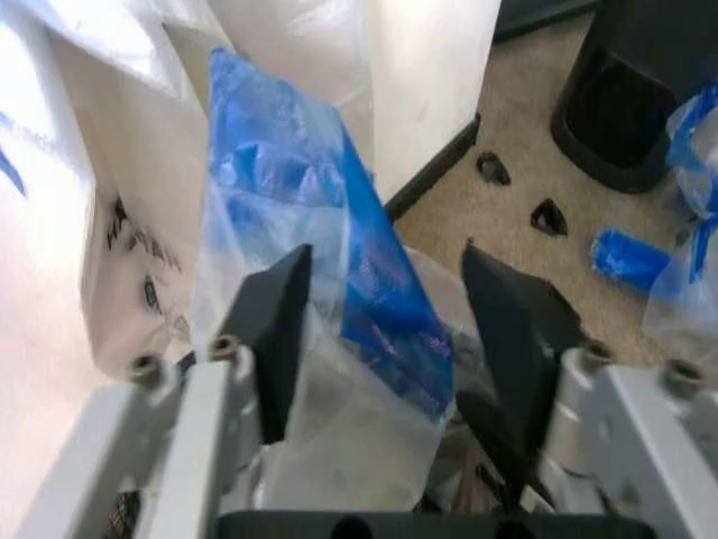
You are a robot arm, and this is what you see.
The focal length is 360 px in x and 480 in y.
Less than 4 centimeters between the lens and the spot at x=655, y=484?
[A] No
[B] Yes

A

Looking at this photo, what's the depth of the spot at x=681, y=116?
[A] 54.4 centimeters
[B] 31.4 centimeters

A

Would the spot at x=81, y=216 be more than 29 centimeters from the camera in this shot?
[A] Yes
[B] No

B

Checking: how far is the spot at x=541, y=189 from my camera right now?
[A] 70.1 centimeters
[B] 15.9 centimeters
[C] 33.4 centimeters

A

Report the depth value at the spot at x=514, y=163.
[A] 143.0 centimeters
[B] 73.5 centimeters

B

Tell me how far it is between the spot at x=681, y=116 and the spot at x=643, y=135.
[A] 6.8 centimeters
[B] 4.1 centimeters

A

